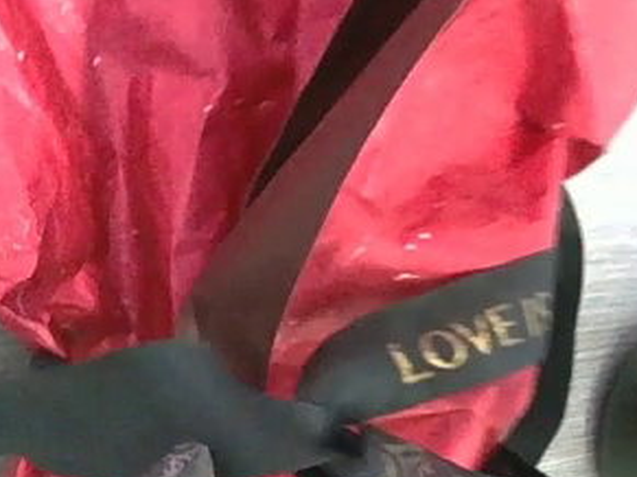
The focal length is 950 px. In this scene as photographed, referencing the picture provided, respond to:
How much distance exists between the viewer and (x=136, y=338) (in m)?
0.238

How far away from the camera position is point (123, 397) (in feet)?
0.652

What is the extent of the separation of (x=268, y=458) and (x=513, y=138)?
0.100m

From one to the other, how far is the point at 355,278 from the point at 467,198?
36mm

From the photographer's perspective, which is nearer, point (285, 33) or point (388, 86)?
point (388, 86)

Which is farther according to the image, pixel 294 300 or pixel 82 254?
pixel 82 254

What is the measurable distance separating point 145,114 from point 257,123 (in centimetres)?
2.7

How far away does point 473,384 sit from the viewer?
8.14 inches

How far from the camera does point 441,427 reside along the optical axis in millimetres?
207

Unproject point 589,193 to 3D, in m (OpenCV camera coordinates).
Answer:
(0.110, -0.017, 0.387)

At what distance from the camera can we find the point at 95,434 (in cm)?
20.3

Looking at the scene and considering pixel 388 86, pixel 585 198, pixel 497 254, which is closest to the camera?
pixel 388 86

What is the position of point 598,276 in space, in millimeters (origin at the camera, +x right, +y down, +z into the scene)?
(116, 16, 392)

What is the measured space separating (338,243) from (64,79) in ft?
0.269

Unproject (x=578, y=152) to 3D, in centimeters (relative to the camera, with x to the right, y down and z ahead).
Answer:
(6.5, -2.1, 24.2)

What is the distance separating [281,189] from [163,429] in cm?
5.6

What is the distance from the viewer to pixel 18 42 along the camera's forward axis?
0.736 ft

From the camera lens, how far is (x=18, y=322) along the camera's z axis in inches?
9.06

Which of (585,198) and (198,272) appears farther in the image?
(585,198)

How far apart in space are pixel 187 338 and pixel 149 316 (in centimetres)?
3.3

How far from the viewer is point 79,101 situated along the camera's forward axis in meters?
0.235

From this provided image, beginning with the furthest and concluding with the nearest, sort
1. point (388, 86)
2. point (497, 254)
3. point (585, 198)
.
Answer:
point (585, 198) → point (497, 254) → point (388, 86)

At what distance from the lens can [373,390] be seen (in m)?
0.193
